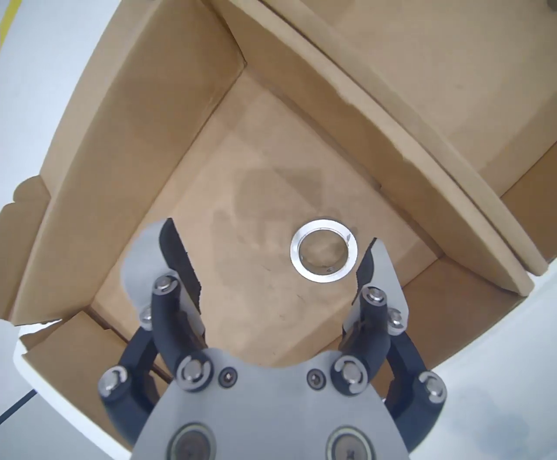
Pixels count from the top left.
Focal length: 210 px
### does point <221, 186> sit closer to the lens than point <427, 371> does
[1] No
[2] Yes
1

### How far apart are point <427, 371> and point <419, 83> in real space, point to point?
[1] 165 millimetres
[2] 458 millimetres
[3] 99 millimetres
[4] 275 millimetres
1

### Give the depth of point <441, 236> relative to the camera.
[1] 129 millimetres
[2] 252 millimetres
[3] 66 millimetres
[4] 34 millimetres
1

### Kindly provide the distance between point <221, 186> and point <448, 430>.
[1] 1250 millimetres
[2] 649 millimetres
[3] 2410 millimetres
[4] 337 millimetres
4

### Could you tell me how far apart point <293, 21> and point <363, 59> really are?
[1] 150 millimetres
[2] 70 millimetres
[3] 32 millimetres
3

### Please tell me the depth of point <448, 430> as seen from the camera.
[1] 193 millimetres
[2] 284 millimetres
1

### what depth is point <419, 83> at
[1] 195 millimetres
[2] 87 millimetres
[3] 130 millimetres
3

